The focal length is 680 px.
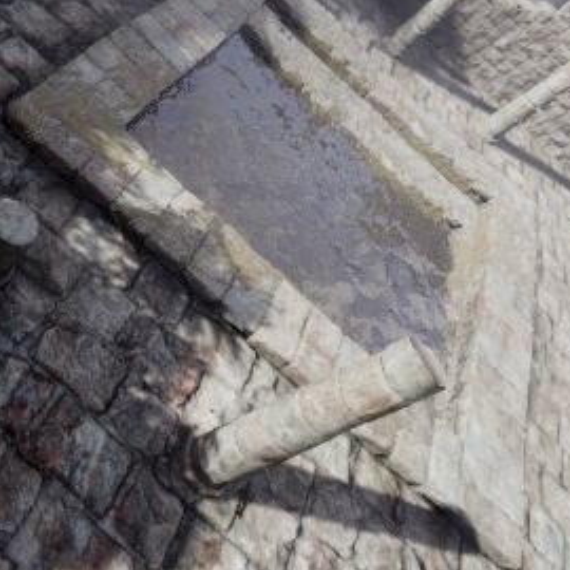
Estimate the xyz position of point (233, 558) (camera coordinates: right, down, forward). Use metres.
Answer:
(-0.65, 2.98, 7.83)

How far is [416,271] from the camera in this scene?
46.1ft

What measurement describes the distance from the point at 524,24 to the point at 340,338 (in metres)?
13.6

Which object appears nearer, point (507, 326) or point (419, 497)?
point (419, 497)

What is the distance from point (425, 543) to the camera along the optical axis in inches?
398

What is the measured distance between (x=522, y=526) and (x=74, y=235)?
7.86m

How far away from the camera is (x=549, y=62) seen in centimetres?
2021

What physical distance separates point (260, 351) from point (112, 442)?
2.71 m

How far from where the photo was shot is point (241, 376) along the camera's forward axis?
30.0ft

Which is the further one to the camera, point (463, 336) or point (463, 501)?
point (463, 336)

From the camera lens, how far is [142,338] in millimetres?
8321

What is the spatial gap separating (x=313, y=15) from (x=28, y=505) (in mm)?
12833

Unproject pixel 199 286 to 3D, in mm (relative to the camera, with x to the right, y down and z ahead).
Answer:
(-1207, -11, 9101)

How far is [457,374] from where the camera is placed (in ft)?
42.3

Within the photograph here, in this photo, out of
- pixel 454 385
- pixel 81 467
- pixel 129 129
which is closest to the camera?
pixel 81 467

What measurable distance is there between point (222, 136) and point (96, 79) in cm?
296

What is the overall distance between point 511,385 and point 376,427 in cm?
405

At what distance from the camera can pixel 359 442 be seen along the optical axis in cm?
1005

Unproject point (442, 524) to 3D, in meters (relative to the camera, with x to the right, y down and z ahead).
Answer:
(2.08, 3.31, 10.53)

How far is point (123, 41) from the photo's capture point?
10.3 m

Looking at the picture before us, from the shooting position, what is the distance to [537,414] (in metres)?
13.8

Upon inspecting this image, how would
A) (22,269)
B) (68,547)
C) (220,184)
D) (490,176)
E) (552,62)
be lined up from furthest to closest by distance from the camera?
(552,62)
(490,176)
(220,184)
(22,269)
(68,547)

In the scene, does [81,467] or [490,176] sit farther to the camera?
[490,176]
